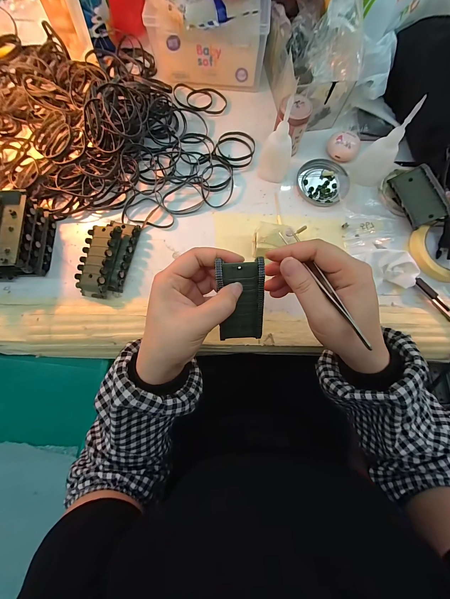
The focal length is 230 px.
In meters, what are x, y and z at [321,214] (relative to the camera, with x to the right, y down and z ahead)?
(0.145, -0.129, 0.344)

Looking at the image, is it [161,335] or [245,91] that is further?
[245,91]

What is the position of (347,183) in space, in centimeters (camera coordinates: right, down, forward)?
(18.9, -17.8, 35.1)

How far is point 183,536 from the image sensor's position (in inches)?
13.33

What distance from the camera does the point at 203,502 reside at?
14.53 inches

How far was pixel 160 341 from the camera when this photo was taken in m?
0.19

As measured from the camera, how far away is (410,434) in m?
0.22

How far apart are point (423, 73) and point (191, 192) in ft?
1.30

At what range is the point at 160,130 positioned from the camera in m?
0.36

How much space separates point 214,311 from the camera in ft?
0.61

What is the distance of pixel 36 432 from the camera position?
475mm

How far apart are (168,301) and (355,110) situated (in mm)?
452

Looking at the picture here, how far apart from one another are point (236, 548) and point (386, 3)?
817 mm

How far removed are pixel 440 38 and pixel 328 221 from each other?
31.5 centimetres

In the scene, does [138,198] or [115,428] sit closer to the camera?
[115,428]

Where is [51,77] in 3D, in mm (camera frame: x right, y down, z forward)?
(-281, -359, 368)

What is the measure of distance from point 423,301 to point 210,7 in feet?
1.54

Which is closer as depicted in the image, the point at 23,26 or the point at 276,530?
the point at 276,530

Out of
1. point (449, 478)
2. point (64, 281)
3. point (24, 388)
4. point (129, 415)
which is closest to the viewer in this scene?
point (129, 415)

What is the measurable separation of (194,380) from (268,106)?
44.5 cm

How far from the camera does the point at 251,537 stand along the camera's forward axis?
35.1 cm

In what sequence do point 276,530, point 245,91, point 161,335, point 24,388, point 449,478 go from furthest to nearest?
point 24,388
point 245,91
point 276,530
point 449,478
point 161,335

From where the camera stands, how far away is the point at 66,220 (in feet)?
1.11
